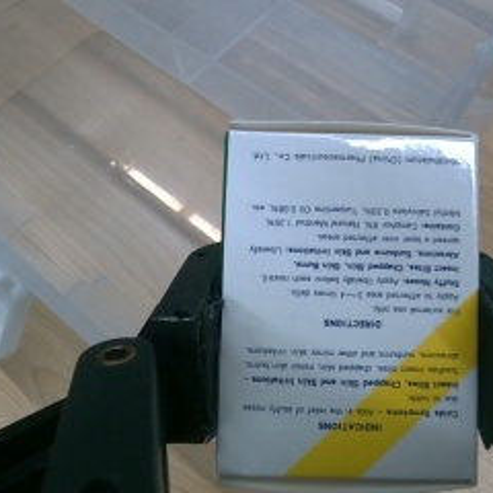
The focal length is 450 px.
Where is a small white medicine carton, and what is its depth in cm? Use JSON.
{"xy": [348, 348], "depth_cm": 8.1}
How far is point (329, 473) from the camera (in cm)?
7.9
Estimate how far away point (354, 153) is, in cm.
8.4
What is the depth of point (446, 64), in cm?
35.9
